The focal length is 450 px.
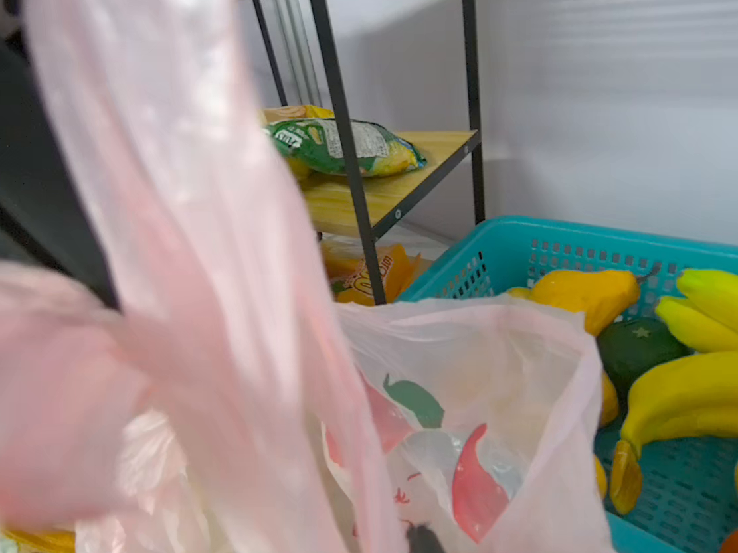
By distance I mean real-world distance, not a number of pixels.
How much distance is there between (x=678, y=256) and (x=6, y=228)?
1.411 ft

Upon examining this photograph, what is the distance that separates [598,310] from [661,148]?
6.08 inches

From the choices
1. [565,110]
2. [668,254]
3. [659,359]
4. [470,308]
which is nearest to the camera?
[470,308]

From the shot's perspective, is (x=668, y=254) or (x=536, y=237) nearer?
(x=668, y=254)

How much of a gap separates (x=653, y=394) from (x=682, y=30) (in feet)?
0.877

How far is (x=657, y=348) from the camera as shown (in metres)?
0.355

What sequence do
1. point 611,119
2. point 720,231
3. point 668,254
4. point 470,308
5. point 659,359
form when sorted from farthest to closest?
point 611,119 → point 720,231 → point 668,254 → point 659,359 → point 470,308

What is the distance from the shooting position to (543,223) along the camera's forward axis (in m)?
0.447

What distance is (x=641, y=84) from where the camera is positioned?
0.410 m

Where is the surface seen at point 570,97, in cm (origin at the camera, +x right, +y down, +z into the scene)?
(19.9, -16.5, 46.3)

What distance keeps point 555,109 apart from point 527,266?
0.513 feet

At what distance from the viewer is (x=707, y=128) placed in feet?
1.261

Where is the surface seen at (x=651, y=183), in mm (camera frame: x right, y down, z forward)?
(264, -80, 436)

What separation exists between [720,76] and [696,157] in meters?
0.062

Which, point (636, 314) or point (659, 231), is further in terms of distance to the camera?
point (659, 231)

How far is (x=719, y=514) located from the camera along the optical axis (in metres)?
0.300

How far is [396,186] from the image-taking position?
1.345 feet

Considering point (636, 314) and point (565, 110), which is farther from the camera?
point (565, 110)

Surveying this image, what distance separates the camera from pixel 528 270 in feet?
1.526

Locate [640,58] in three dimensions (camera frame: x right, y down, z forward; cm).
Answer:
(23.1, -17.3, 40.2)

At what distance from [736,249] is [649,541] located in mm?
250

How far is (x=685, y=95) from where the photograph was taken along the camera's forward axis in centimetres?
38.8

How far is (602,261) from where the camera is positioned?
41.4 cm
